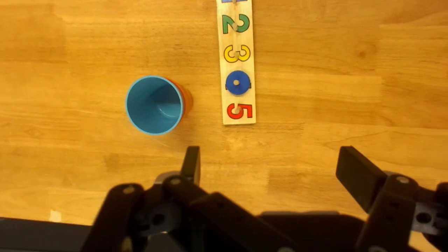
The estimated distance from the wooden peg board at (x=235, y=33) to the blue disc at (x=237, y=75) is 66 millimetres.
The range from the camera to the blue cup at (x=154, y=97) is 416 millimetres.
The blue disc at (x=237, y=75) is approximately 37 millimetres in width.
